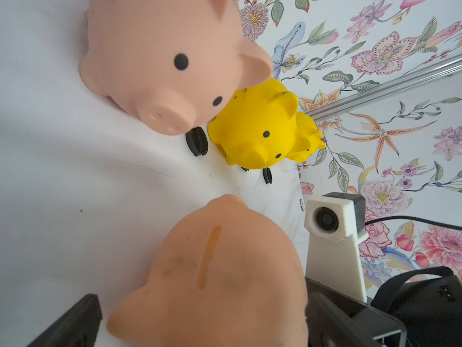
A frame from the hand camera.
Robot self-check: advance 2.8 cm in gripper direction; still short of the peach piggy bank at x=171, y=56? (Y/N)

Y

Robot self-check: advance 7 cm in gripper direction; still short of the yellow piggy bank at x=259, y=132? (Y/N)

Y

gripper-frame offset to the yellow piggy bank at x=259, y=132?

0.061 m right; 0.029 m up; 0.175 m forward

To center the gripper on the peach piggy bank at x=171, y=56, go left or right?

left

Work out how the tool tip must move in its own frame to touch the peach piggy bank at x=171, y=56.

0.016 m left; 0.092 m up; 0.061 m forward

